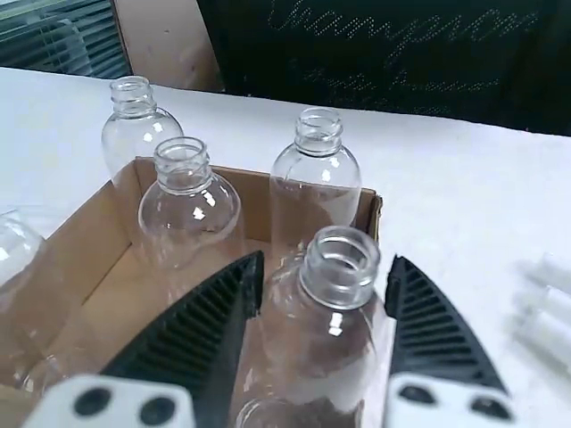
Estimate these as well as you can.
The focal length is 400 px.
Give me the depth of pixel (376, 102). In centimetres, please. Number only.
53

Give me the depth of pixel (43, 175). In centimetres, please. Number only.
33

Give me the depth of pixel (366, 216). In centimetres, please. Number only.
23

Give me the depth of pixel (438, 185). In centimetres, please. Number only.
32

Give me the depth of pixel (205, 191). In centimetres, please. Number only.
15

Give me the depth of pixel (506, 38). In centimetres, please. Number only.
44

